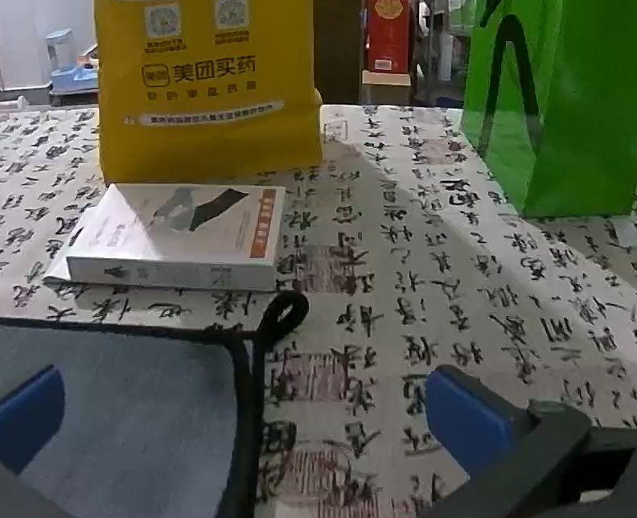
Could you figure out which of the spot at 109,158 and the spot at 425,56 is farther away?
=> spot at 425,56
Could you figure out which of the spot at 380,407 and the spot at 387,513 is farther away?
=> spot at 380,407
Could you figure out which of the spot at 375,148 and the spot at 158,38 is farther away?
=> spot at 375,148
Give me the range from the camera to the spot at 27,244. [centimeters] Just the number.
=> 40.2
